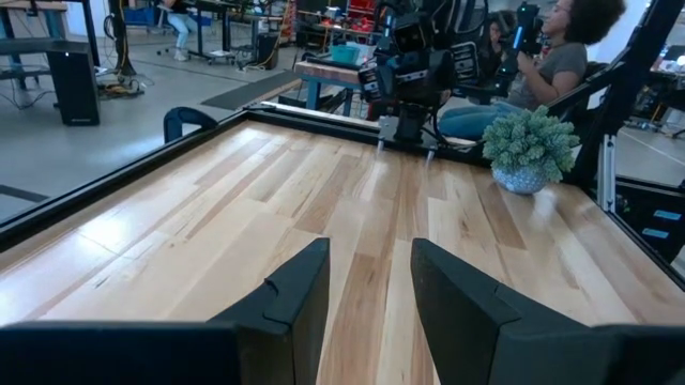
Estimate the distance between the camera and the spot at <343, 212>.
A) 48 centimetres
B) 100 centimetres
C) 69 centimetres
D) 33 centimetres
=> A)
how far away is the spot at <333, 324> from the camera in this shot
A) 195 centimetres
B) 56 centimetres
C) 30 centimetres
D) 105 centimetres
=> C)
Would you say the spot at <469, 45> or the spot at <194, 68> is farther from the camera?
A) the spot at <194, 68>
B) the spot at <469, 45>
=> A)
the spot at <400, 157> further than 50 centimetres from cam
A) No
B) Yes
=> B)
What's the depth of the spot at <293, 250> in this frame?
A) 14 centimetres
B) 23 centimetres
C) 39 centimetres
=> C)
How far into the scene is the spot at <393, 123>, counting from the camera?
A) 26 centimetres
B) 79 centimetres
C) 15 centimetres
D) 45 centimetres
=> B)
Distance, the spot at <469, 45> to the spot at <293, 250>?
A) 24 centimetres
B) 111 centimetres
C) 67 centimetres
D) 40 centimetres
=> D)
